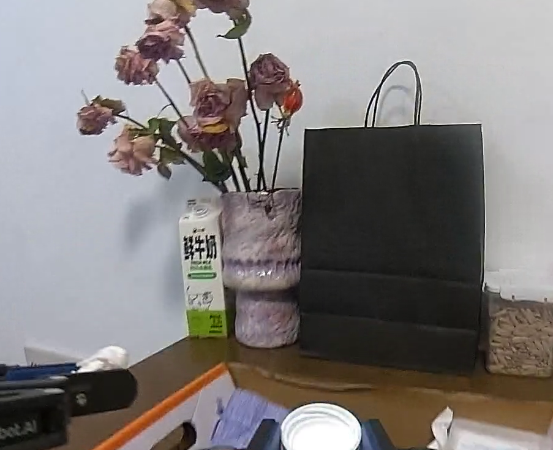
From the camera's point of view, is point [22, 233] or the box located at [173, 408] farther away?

Probably point [22, 233].

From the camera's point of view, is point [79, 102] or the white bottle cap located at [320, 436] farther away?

That's point [79, 102].

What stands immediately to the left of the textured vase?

A white and green milk carton stands immediately to the left of the vase.

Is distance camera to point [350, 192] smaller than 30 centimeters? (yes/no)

No

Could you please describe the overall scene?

A dark brown surface against a pale wall holds a carton, a mottled purple vase of faded pink flowers, a black paper bag with handles and a transparent container filled with small tan pieces. In the foreground is an open box with an orange edge, and a round white object is held between dark gripper jaws at the bottom of the view. Part of a black device with white lettering is visible at the lower left.

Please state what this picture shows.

The picture shows a wooden surface holding a vase of drooping flowers, a carton, a black paper bag and a clear container, with an open box in the foreground.

